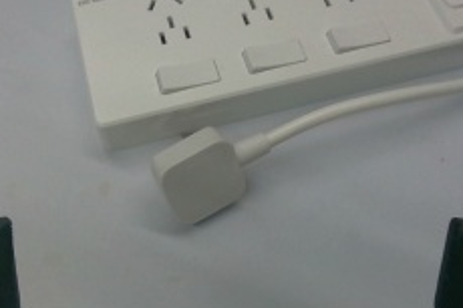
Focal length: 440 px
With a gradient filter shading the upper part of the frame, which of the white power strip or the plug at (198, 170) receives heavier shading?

the white power strip

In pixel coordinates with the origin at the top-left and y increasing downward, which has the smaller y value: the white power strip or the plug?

the white power strip

